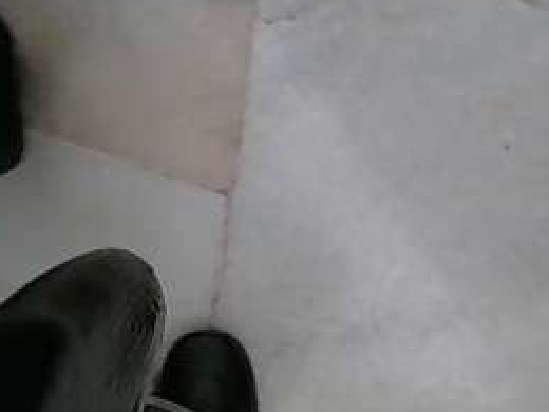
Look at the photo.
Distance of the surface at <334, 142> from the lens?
Approx. 62.5 cm.
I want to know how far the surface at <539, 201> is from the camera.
Approx. 62.3 cm.
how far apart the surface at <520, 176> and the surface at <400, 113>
Approx. 10.1 cm.
